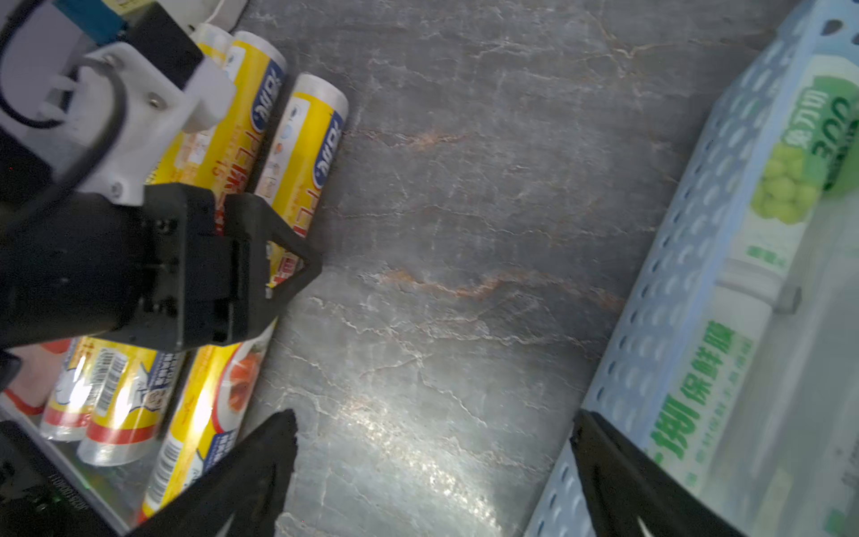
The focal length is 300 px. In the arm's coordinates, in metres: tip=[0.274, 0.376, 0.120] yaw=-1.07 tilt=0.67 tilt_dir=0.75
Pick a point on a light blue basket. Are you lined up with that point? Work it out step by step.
Light blue basket: at (631, 364)
Going straight down, the gripper lands at: (462, 376)
Gap right in the image ≈ 0.084 m
Gap up in the image ≈ 0.014 m
Image right, in the arm's axes = (cos(yaw), sin(yaw)) = (cos(-1.07), sin(-1.07)) = (0.480, -0.877)
Image up, in the arm's axes = (-sin(yaw), cos(yaw)) = (0.877, 0.480)
Move = gap right × image right + gap up × image up = 0.084 × (0.480, -0.877) + 0.014 × (0.877, 0.480) = (0.053, -0.067) m
New position = tip + move = (0.274, 0.376) + (0.053, -0.067) = (0.327, 0.309) m
Distance to move = √(0.053² + (-0.067)²) = 0.085 m
Lined up (within 0.02 m)? 0.085 ≥ 0.02, so no
